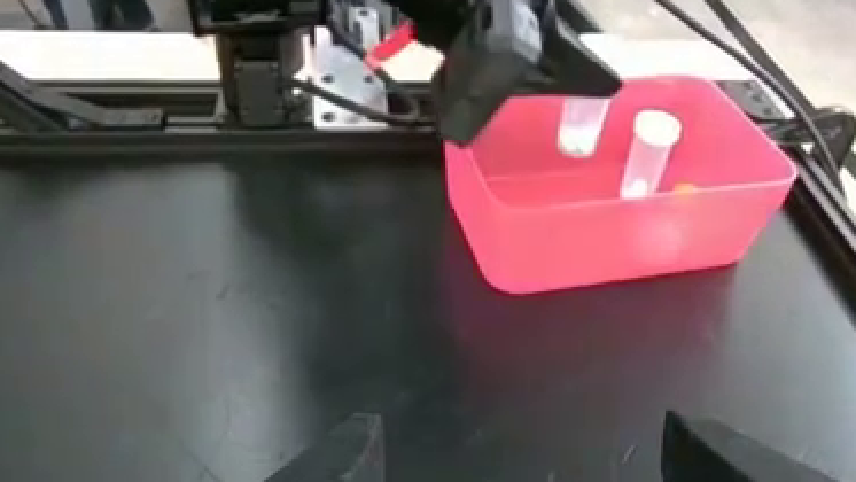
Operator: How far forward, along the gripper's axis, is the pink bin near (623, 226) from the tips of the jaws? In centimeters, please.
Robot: 30.1 cm.
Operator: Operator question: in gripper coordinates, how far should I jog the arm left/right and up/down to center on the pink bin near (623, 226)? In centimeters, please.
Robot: Right by 7.2 cm and down by 3.7 cm.
